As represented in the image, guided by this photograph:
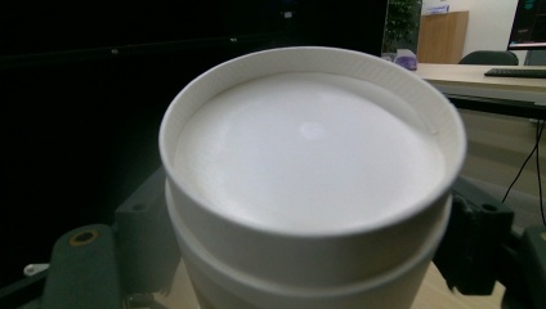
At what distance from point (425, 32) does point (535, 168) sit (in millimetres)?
3443

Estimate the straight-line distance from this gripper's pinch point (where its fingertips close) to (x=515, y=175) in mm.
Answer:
1614

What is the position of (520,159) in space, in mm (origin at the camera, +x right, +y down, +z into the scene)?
(1120, 17, 1247)

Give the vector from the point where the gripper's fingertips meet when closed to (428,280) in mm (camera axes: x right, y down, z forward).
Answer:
(242, 193, 333)

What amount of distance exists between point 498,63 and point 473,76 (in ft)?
3.206

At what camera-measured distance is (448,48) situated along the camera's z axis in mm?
3711

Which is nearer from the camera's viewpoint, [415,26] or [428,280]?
[428,280]

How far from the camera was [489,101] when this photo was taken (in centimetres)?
102.2

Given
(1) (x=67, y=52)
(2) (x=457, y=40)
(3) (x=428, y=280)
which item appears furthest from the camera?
(2) (x=457, y=40)

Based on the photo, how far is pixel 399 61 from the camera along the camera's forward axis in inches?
69.31

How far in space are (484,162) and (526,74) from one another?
1.533 ft

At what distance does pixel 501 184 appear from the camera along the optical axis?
134.2 cm

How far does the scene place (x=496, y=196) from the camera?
1.379 m

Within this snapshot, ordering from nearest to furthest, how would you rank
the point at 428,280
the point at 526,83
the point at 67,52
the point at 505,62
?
1. the point at 428,280
2. the point at 67,52
3. the point at 526,83
4. the point at 505,62

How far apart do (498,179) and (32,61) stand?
192.6 centimetres

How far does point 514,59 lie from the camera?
2.022m

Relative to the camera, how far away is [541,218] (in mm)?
1219

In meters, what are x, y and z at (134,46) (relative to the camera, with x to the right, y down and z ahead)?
(-0.494, -0.390, 1.000)

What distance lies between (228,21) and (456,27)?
3.717m

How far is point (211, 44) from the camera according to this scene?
118.4 centimetres

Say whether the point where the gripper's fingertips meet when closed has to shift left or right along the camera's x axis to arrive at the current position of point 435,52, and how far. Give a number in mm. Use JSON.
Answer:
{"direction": "right", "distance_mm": 2259}

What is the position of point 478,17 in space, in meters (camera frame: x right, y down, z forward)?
(2.742, -1.831, 3.680)

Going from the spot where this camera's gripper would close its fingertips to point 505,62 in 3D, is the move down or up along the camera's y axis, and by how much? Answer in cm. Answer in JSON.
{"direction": "up", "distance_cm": 69.4}

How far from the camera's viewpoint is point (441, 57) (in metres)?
3.783

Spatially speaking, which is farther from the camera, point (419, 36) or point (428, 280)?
point (419, 36)

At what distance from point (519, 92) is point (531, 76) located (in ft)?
1.112

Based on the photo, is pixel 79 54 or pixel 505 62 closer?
pixel 79 54
